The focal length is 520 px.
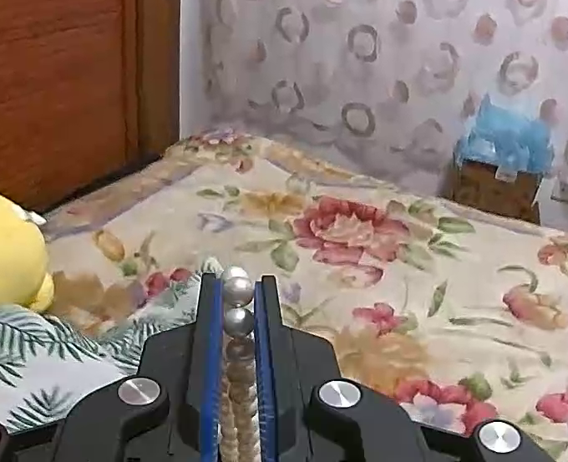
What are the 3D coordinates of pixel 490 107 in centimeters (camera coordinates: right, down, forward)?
(81.7, -46.0, 186.1)

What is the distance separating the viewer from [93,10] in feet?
3.64

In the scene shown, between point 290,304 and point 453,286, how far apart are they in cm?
36.4

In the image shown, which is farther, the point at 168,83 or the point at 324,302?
the point at 168,83

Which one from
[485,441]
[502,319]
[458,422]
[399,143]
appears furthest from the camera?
[399,143]

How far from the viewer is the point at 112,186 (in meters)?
1.23

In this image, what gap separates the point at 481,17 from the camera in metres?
1.72

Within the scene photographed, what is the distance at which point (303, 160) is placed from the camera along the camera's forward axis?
148.7 cm

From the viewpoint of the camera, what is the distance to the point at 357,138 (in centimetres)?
215.2

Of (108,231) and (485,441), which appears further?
(108,231)

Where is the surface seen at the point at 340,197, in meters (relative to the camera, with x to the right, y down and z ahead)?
(0.149, -0.087, 1.355)

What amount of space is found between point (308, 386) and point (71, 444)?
42 millimetres

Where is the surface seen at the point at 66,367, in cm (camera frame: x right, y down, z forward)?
(-19.6, 13.0, 43.3)

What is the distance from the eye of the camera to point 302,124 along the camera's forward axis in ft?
7.33

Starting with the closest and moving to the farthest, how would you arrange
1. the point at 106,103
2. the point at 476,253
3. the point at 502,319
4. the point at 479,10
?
the point at 502,319 → the point at 476,253 → the point at 106,103 → the point at 479,10

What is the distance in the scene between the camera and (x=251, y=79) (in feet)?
7.37

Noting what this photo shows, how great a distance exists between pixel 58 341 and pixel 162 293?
48.8 cm

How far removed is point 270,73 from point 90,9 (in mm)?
1173

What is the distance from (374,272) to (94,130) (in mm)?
784

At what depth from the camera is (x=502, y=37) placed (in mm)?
1725

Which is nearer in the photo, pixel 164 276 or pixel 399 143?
pixel 164 276

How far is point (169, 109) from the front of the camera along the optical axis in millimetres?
2278

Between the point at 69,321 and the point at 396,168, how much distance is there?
1.61 m
